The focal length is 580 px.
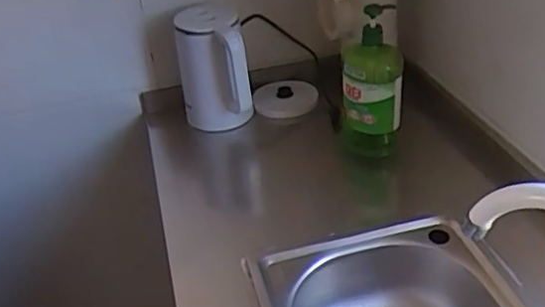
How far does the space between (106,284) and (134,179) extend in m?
0.358

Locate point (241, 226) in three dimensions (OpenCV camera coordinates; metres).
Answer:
(-0.068, 0.161, 1.297)

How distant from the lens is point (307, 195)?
3.922ft

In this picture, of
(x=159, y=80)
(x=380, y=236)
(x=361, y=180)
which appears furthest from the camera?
(x=159, y=80)

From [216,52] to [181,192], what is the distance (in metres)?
0.455

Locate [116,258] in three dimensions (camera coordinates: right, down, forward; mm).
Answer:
(-435, 294, 1623)

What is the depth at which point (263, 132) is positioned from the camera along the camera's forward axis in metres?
1.296

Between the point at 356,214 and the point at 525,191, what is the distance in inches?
25.38

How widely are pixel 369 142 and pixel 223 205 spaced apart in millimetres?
399

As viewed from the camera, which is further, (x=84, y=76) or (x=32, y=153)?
(x=32, y=153)

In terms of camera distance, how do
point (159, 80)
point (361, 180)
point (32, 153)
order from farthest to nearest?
point (32, 153) → point (159, 80) → point (361, 180)

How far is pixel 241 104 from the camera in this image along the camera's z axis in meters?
1.148

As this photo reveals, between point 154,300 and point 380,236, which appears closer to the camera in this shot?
point 380,236

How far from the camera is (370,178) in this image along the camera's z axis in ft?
3.700

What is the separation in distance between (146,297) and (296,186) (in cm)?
65.7

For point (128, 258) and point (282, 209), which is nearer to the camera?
point (282, 209)

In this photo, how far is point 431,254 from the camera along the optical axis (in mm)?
903

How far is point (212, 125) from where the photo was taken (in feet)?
4.034

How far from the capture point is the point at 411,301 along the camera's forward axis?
3.066ft

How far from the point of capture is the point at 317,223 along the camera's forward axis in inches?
47.14

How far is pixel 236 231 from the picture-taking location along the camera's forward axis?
131.2cm

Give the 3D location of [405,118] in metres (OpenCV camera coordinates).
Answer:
(0.237, -0.062, 1.050)

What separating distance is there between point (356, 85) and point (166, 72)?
451 mm
